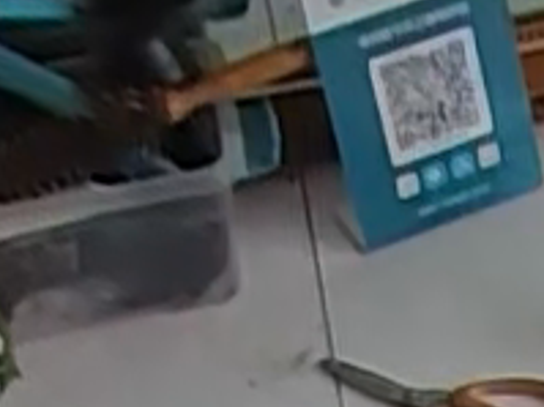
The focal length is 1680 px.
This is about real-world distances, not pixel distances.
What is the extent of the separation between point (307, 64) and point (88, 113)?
121mm

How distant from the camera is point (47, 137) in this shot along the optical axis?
95.3 cm

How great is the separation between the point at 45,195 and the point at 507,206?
0.261 m

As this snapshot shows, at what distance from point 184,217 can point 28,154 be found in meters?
0.109

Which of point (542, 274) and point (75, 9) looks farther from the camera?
point (75, 9)

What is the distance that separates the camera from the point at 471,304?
916mm

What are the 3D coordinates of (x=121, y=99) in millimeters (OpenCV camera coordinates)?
(-79, -55, 924)

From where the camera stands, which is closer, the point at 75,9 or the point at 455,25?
the point at 455,25

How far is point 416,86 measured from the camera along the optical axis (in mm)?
940

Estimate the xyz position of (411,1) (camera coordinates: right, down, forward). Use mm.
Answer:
(76, -110, 921)

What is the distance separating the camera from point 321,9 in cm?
92.4

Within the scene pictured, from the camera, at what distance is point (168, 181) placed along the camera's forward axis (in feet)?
2.949

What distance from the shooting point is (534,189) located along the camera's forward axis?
0.973 meters

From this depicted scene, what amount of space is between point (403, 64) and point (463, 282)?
0.409 ft

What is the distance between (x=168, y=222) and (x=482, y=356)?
0.183 metres

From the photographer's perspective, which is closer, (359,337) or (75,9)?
(359,337)

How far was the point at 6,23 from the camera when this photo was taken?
102.2 cm

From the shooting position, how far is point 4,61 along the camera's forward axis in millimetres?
969

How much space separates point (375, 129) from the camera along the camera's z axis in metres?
0.949

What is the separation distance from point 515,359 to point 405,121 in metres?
0.149

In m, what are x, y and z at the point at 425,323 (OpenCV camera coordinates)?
(0.084, 0.066, 0.922)
